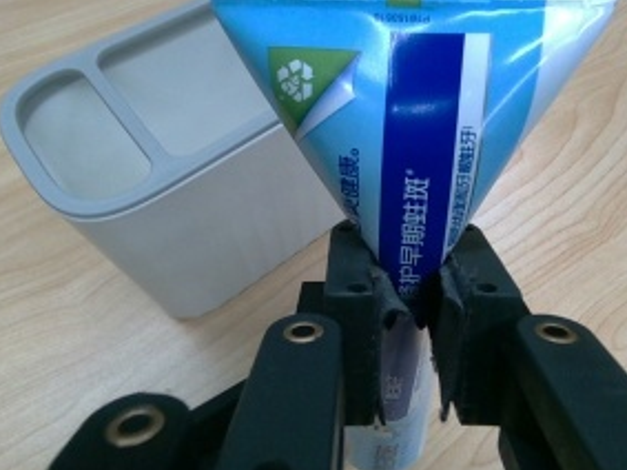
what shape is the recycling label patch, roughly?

roughly triangular

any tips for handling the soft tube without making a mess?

Grip it gently and don't squeeze hard, or the contents could get pushed out.

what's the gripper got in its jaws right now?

a blue and white squeeze tube

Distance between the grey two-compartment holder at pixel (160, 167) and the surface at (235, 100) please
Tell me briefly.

About 4.6 cm, straight-line.

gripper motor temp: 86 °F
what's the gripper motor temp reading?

The gripper motor temp reads 86 °F.

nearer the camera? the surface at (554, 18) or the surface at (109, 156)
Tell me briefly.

It's the surface at (554, 18).

